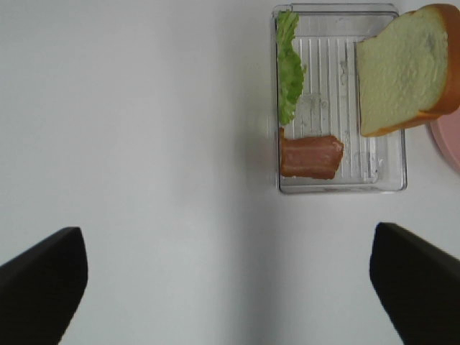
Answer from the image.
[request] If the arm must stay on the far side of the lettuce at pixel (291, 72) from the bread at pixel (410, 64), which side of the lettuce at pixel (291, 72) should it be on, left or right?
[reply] left
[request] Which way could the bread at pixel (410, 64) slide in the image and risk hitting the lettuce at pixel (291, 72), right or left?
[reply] left
